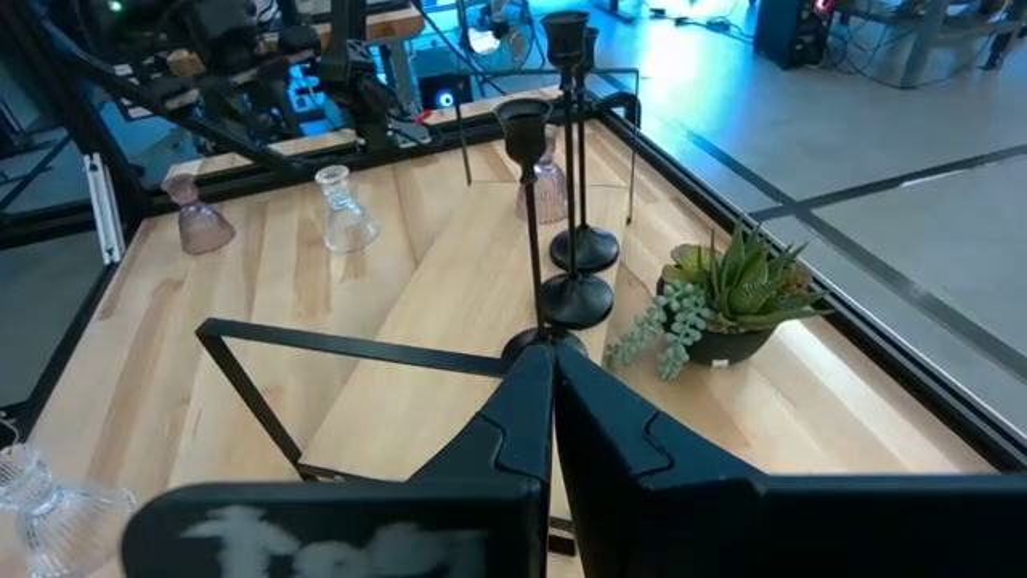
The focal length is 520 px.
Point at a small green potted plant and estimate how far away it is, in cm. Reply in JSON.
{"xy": [732, 291], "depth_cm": 39.3}
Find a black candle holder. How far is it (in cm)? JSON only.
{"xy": [522, 114], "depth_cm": 35.4}
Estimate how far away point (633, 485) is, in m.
0.06
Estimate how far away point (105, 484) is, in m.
0.42
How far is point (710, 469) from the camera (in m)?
0.06
